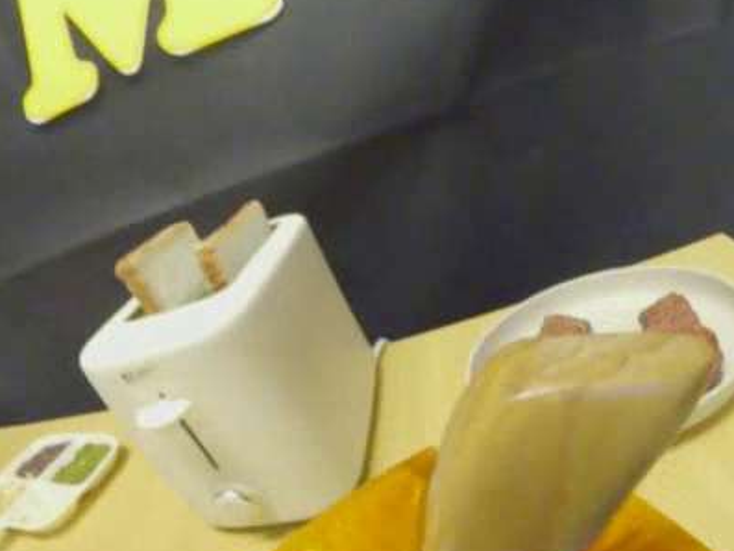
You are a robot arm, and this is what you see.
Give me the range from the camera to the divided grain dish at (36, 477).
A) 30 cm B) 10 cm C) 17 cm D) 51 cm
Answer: D)
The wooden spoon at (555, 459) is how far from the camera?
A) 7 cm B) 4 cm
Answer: A)
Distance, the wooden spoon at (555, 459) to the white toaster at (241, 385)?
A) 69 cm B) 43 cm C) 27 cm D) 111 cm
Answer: C)
